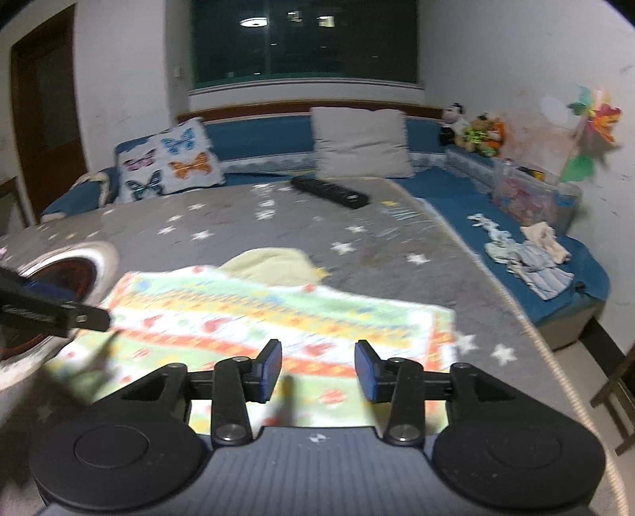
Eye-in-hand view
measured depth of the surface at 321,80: 207.4 centimetres
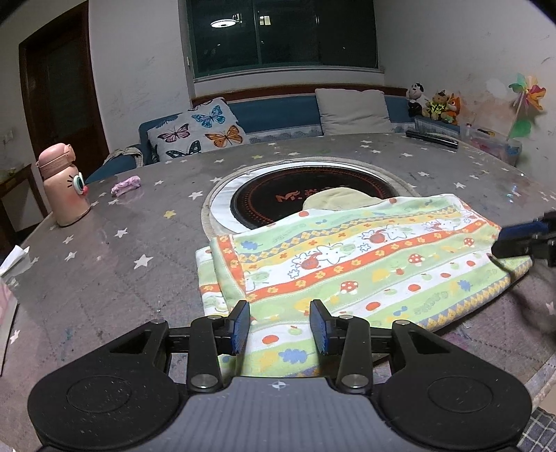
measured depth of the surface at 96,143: 174.0 centimetres
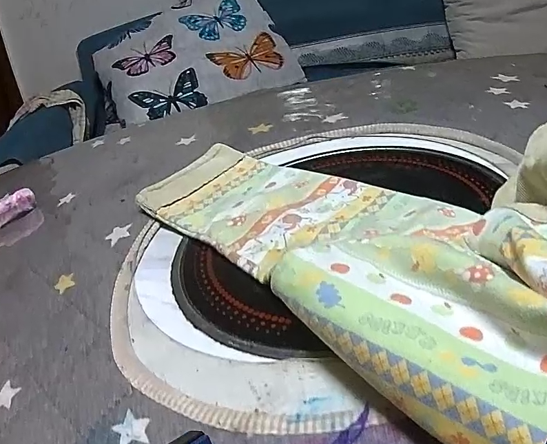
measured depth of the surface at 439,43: 181.5 centimetres
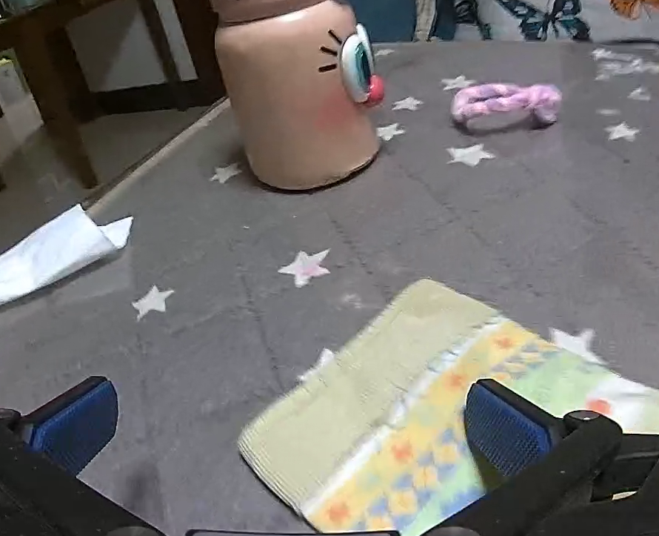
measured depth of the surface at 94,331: 25.0 centimetres
